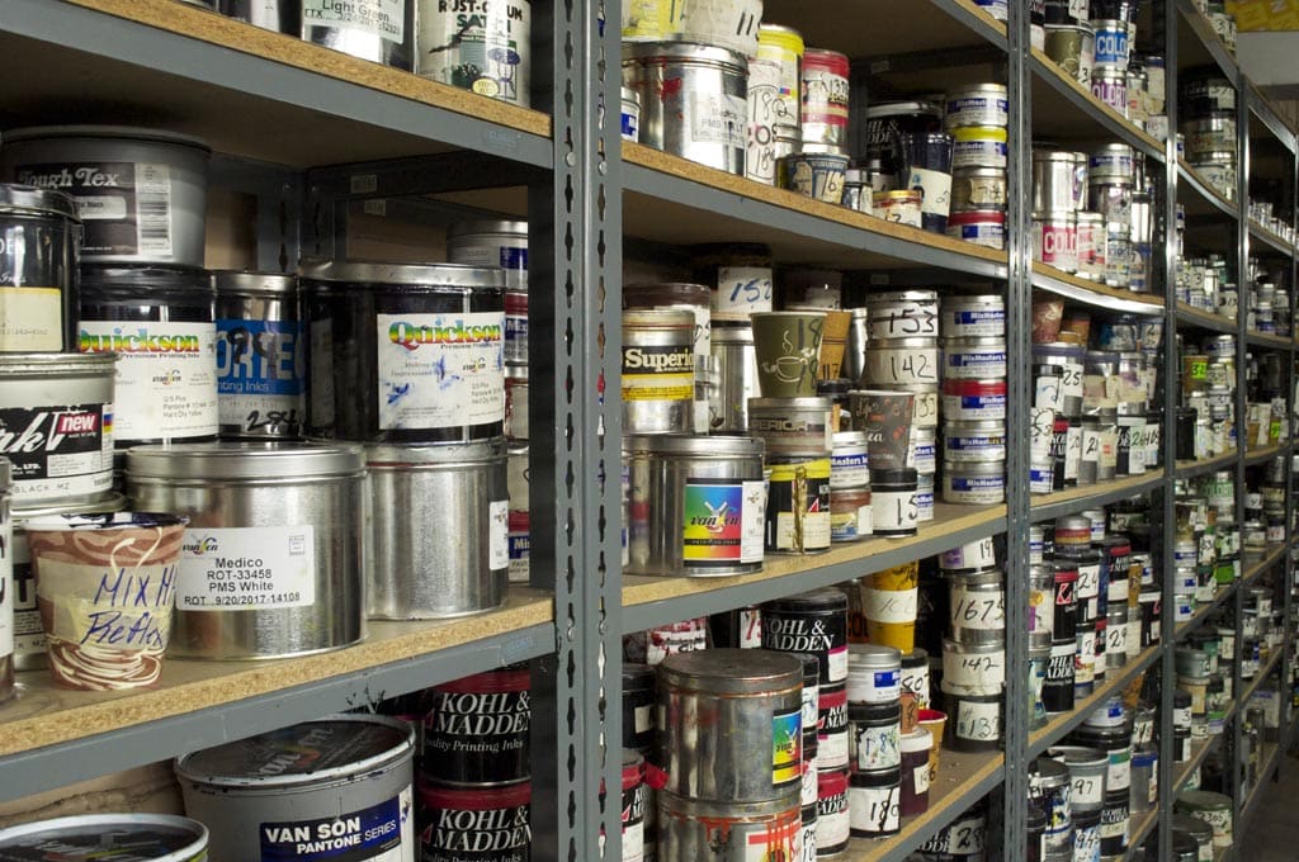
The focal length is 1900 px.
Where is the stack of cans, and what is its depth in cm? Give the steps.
Position in the image: (967, 380)
Edge pixels: (972, 502), (977, 294)
Size in pixels = √((977 - 972)² + (502 - 294)²) = 208 px
Physical size ≈ 28.5 cm
Distance from the camera = focal length × physical size / size in pixels = 1900 × 28.5 / 208 = 260.3 cm
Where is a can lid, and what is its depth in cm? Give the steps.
Position in the image: (244, 460)
Edge pixels: (126, 463), (363, 460)
Size in pixels = √((363 - 126)² + (463 - 460)²) = 237 px
Physical size ≈ 15.8 cm
Distance from the camera = focal length × physical size / size in pixels = 1900 × 15.8 / 237 = 126.7 cm
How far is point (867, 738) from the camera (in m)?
2.157
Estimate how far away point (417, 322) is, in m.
1.404
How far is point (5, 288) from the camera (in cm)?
119.0
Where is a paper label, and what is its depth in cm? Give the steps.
Position in the image: (248, 569)
Edge pixels: (179, 574), (315, 562)
Size in pixels = √((315 - 179)² + (574 - 562)²) = 137 px
Physical size ≈ 9.0 cm
Distance from the camera = focal length × physical size / size in pixels = 1900 × 9.0 / 137 = 124.8 cm
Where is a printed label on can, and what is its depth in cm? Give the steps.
Position in the image: (113, 204)
Edge pixels: (18, 165), (170, 230)
Size in pixels = √((170 - 18)² + (230 - 165)²) = 165 px
Physical size ≈ 11.6 cm
Distance from the camera = focal length × physical size / size in pixels = 1900 × 11.6 / 165 = 133.6 cm
